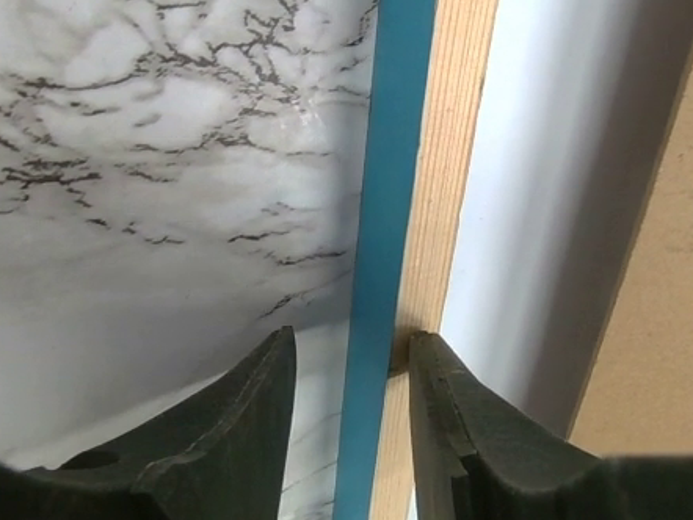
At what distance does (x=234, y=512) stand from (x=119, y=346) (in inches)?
2.31

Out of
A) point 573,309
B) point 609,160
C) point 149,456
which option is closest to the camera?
point 149,456

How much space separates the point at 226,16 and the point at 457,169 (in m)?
0.06

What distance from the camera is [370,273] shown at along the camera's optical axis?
0.489 feet

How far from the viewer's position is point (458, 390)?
101mm

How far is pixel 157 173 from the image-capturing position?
0.395 feet

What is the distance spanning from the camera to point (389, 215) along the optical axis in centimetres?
13.7

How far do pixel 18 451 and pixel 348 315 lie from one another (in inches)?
3.18

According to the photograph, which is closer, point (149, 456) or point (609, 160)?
point (149, 456)

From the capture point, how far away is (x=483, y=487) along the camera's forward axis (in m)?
0.06

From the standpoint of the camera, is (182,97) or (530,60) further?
(530,60)

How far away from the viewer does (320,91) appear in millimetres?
128

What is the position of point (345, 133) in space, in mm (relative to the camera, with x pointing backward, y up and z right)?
(-136, 28, 0)

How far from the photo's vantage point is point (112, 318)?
0.427 feet

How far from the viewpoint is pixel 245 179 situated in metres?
0.13

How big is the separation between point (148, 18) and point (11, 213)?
0.138 feet

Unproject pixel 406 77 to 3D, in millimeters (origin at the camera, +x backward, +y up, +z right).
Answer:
(-124, 37, 12)

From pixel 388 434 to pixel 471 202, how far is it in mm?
65

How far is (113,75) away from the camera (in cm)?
10.9

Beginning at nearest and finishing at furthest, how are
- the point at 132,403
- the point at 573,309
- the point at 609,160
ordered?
the point at 132,403 < the point at 609,160 < the point at 573,309

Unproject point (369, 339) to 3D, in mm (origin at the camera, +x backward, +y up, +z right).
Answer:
(-155, -20, 6)

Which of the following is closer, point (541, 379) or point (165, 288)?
point (165, 288)

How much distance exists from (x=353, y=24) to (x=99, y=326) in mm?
81
